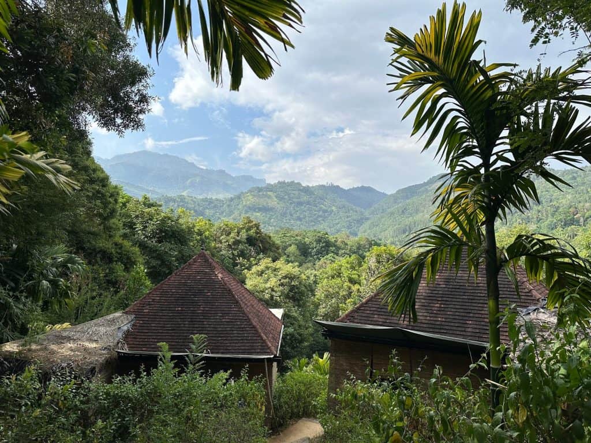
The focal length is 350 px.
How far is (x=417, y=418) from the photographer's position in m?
2.08

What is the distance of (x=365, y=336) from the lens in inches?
312

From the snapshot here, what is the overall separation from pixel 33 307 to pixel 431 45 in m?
8.78

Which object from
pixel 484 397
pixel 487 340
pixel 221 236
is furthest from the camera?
pixel 221 236

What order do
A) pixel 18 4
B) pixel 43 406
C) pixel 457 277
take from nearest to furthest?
pixel 43 406
pixel 18 4
pixel 457 277

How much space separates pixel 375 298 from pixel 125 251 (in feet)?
44.1

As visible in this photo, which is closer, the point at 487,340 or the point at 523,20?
the point at 523,20

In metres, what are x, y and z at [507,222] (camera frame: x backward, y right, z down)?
(-2.64, 1.59, 0.01)

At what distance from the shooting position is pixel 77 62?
21.9 ft

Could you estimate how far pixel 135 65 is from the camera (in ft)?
35.6

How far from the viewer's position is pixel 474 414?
2080mm

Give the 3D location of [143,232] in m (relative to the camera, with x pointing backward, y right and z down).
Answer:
(-20.64, -8.94, 0.63)

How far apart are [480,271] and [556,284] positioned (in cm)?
616

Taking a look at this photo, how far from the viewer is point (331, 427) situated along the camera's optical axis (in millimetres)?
5406

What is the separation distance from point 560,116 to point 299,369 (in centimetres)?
1375

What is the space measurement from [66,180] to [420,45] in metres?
2.97

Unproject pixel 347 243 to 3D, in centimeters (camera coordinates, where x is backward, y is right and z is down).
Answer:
(-5688, 846, 360)

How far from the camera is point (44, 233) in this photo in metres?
6.88

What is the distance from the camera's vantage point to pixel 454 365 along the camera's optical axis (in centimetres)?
725

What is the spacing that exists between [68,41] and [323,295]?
21.4 metres

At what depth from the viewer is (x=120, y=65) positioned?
10383 millimetres

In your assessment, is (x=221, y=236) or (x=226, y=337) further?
(x=221, y=236)

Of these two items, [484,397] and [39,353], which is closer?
[484,397]
